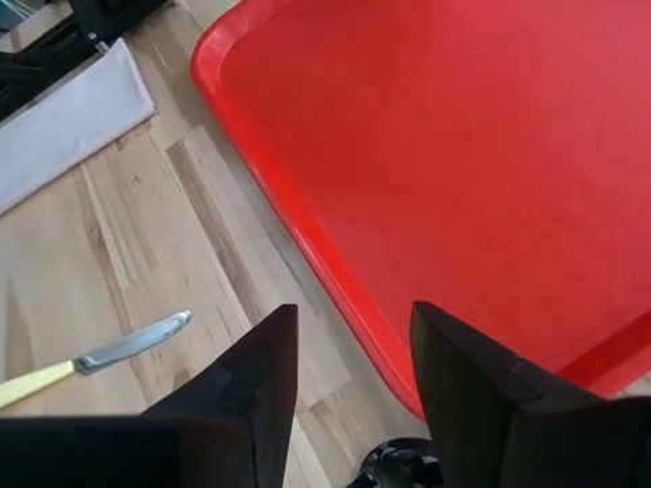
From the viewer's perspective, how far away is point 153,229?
0.380m

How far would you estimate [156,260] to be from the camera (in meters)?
0.365

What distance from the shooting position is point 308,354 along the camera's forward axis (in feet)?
0.964

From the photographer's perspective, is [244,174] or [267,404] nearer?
[267,404]

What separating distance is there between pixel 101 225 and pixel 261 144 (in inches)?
6.68

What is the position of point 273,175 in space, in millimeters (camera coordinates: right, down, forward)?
(-42, -55, 355)

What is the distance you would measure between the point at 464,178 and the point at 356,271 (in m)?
0.100

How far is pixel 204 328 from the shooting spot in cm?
32.5

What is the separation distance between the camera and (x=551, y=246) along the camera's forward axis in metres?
0.275

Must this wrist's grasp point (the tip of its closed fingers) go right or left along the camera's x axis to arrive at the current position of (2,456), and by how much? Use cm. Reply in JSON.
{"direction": "left", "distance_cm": 3.2}

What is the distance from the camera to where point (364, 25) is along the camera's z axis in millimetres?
406

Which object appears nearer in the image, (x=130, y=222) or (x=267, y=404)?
(x=267, y=404)

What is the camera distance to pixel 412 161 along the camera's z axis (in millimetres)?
329

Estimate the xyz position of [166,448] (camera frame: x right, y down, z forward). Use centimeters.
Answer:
(-1.3, 1.6, 3.4)

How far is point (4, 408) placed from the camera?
34.5 centimetres

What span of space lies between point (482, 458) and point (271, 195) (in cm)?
28.1

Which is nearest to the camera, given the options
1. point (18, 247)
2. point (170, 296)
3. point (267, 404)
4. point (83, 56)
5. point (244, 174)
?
point (267, 404)

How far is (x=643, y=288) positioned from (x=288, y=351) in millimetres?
249

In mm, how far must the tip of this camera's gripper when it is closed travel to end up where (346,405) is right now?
183

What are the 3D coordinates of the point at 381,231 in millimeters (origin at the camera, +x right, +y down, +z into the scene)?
(39, -9, 313)

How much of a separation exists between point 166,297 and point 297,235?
122 millimetres

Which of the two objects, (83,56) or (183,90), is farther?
(83,56)

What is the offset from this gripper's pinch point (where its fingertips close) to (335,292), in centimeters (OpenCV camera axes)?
(0.0, 1.3, 17.9)

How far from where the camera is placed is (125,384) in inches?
12.73

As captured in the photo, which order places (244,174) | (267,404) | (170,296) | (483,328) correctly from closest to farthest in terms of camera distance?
(267,404), (483,328), (170,296), (244,174)

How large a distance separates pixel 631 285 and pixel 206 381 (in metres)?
0.267

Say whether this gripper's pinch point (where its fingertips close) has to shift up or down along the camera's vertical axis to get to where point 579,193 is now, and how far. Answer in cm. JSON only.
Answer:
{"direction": "up", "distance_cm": 5.1}
